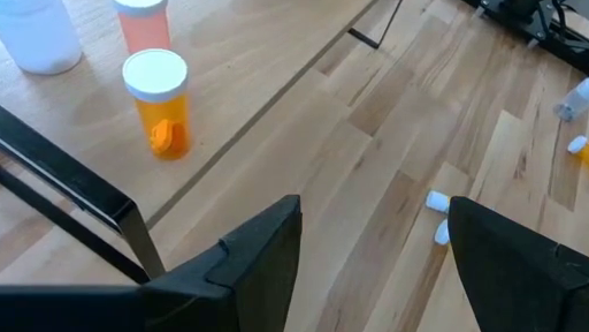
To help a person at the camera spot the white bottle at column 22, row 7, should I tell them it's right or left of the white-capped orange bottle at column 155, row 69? left
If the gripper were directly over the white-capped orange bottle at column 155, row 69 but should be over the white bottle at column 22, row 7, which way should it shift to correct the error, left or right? left
